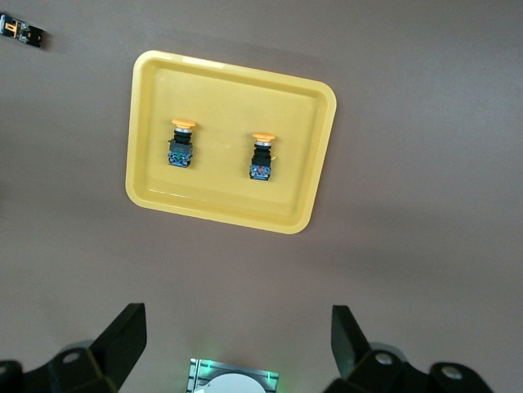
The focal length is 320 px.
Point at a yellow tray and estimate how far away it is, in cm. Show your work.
Position in the image: (233, 101)
Endpoints: (130, 125), (323, 161)
Size in the image = sqrt((323 - 130)^2 + (161 - 125)^2) = 196 px
True size ≈ 33.3 cm
Distance from the camera = focal length * true size / size in the image = 320 * 33.3 / 196 = 54.4 cm
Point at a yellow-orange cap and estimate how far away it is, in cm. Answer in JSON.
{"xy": [182, 123], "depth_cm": 53.6}
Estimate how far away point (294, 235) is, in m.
0.600
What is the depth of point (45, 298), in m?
0.659
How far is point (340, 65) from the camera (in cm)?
51.9
